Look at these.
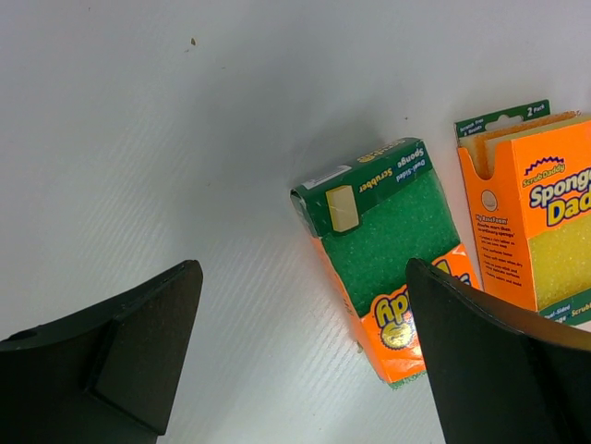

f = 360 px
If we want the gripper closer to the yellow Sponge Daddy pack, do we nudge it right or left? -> right
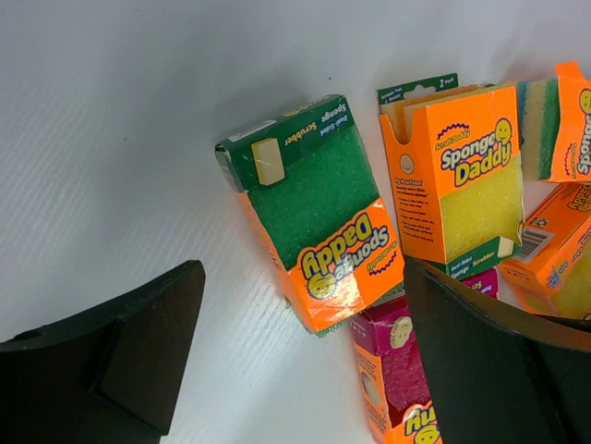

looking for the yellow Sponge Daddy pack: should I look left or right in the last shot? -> right
